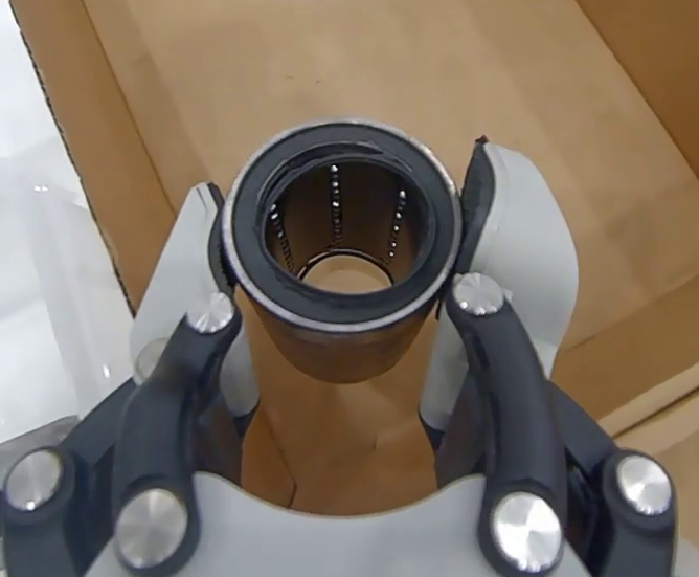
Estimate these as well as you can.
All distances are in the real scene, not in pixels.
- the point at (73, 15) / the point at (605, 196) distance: 24.1 cm
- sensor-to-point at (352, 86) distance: 20.6 cm
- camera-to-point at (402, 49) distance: 20.4 cm
